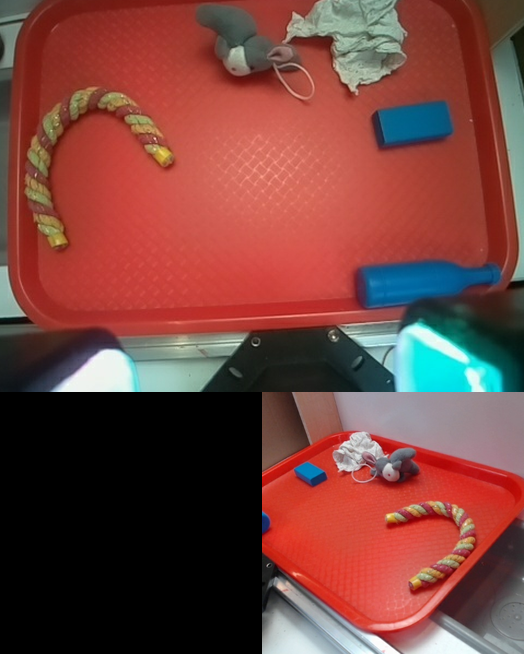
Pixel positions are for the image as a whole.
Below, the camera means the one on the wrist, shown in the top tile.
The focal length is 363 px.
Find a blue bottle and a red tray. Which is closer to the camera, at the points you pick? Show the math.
Blue bottle: at (424, 281), depth ≈ 26.5 cm
Red tray: at (256, 264), depth ≈ 29.5 cm
Depths: 26.5 < 29.5
Answer: blue bottle
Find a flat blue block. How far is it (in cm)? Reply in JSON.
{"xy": [414, 124], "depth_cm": 29.5}
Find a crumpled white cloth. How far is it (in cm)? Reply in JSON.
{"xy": [363, 34], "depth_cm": 29.1}
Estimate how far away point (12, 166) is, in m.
0.28
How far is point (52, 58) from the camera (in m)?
0.30
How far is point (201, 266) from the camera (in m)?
0.29
